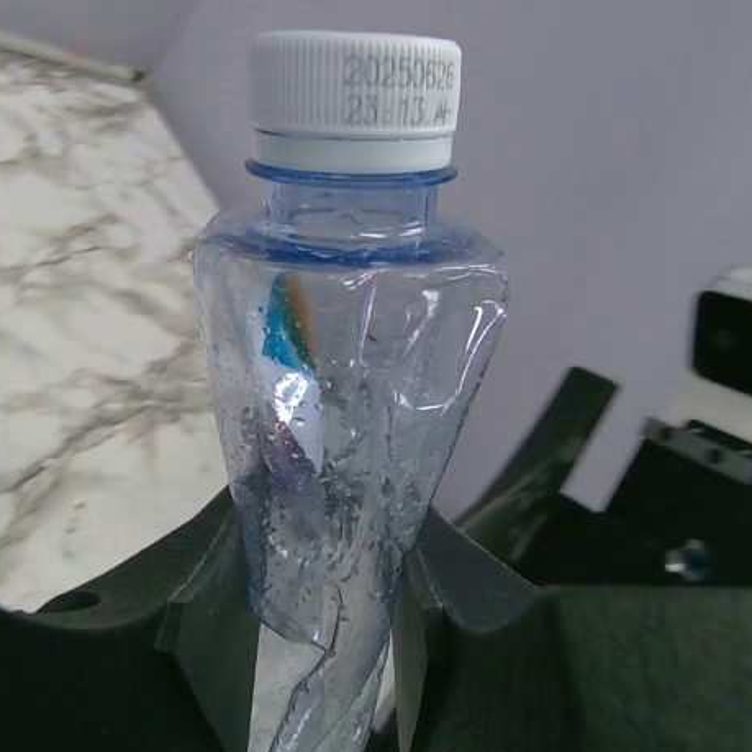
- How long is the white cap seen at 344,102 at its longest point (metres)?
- About 0.030 m.
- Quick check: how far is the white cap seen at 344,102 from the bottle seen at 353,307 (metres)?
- About 0.028 m.
